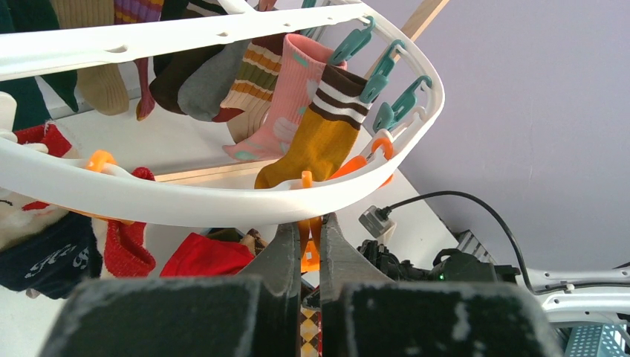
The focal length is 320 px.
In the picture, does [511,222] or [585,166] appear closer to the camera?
[585,166]

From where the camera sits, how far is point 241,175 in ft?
2.141

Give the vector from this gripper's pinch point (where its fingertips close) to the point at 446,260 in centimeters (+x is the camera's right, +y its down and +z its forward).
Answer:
(15.7, 7.8, 23.0)

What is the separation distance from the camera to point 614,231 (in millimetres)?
668

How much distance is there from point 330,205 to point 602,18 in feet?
2.263

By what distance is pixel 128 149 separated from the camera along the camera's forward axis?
592 millimetres

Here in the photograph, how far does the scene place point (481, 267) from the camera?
14.79 inches

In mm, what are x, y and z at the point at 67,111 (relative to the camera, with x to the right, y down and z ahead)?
(-449, -122, 569)

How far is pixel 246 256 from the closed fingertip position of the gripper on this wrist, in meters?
0.309

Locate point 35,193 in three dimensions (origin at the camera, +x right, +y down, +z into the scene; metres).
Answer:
(-0.086, 0.004, 0.097)

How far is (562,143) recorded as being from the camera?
657 millimetres

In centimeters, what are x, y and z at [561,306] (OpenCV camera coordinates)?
(32.1, 16.6, 41.4)

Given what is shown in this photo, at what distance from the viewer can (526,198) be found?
2.483ft

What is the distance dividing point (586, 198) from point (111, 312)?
2.875 ft

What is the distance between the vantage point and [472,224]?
886 mm

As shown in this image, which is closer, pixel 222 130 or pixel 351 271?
pixel 351 271

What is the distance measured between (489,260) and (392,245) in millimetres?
333

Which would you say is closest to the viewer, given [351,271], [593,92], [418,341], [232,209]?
[418,341]

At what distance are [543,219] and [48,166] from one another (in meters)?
0.907

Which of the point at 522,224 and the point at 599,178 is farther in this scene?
the point at 522,224

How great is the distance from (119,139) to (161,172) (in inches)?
3.88

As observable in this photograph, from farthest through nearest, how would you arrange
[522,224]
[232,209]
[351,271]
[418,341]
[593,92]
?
[522,224] > [593,92] > [232,209] > [351,271] > [418,341]

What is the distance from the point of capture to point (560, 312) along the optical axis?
1.372ft

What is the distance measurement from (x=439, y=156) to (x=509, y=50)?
299mm

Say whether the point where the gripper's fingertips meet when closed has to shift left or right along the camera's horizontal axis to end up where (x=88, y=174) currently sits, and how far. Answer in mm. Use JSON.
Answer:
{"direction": "left", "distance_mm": 68}

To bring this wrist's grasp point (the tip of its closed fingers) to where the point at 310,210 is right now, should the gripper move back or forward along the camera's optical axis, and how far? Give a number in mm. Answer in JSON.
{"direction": "back", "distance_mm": 21}

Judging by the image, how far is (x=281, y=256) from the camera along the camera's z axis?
0.092 meters
